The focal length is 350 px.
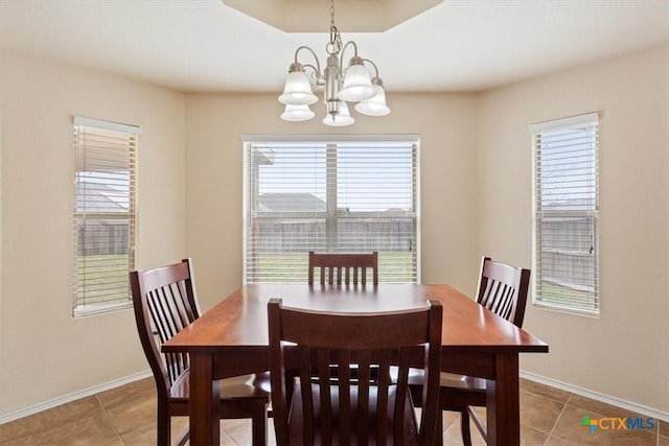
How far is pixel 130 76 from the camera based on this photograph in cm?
267

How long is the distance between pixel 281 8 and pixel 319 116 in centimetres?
105

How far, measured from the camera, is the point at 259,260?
10.1 feet

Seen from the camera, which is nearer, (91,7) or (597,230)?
(91,7)

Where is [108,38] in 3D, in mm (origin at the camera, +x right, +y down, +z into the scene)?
(-1362, -1113, 2107)

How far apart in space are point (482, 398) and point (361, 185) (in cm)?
199

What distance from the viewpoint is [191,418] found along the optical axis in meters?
1.15

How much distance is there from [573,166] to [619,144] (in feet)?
0.98

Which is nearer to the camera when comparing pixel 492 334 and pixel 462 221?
pixel 492 334

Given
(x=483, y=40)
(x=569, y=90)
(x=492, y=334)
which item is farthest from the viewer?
(x=569, y=90)

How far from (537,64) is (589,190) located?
972 mm

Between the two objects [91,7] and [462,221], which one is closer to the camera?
[91,7]

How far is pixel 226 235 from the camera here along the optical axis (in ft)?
9.95

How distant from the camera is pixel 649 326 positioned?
2.22 metres

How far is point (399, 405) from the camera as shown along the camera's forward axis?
95 cm

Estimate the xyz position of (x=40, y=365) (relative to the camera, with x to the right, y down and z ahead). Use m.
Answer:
(-1.94, 0.94, 2.31)

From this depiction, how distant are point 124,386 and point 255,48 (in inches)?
102

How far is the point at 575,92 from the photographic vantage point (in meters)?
2.53

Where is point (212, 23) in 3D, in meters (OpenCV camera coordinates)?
(-0.68, -1.12, 1.96)

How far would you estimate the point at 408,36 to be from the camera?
6.86ft

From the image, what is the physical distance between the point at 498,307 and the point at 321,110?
83.9 inches

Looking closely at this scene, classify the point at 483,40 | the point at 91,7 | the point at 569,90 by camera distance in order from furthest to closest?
1. the point at 569,90
2. the point at 483,40
3. the point at 91,7

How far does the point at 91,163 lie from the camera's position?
257 cm
